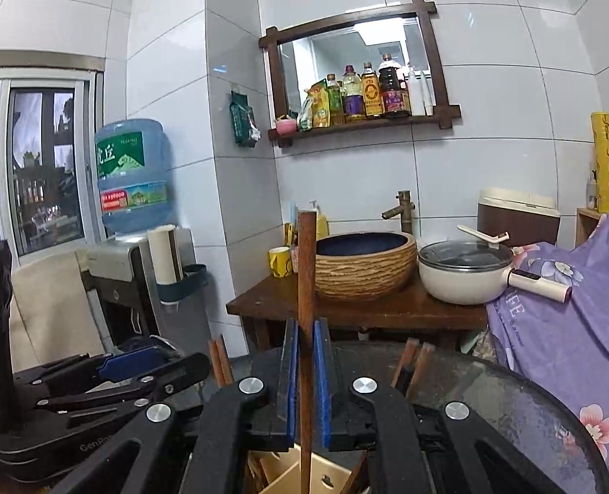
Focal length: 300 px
> Could you check if pixel 308,132 is closer to the camera than 70 cm? (yes/no)
No.
> In terms of distance to the camera, which is greater: pixel 138,92 or pixel 451,282?
pixel 138,92
> What distance separates pixel 229,321 from the camera, in centimeters? Just the number.
107.5
> Tell me how far into the scene pixel 380,201 sits, measured from the camera. (Unit: centimeters) Just the number.
115.8
> Has pixel 473,163 got more than 200 cm of space between it and the camera? (yes/no)
No.
